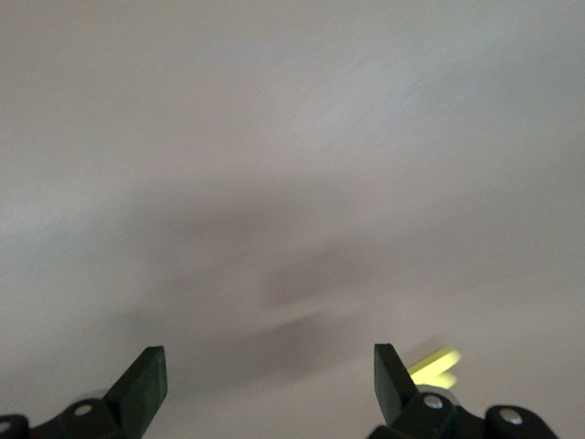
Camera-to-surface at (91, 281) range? Roughly 20.8 cm from the viewpoint.
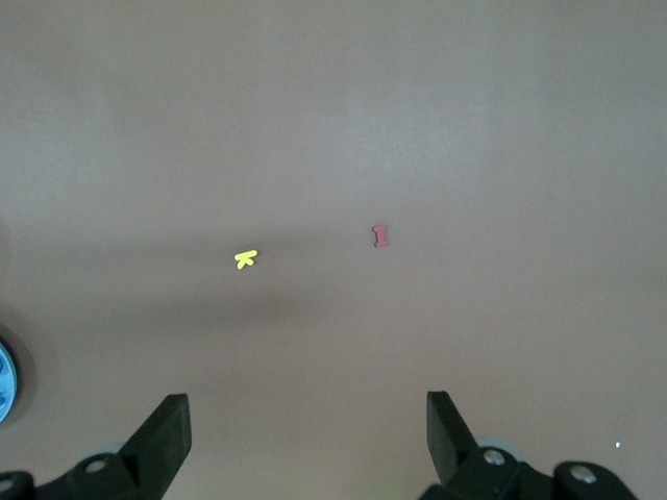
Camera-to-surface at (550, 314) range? Roughly 62.9 cm from the viewpoint.
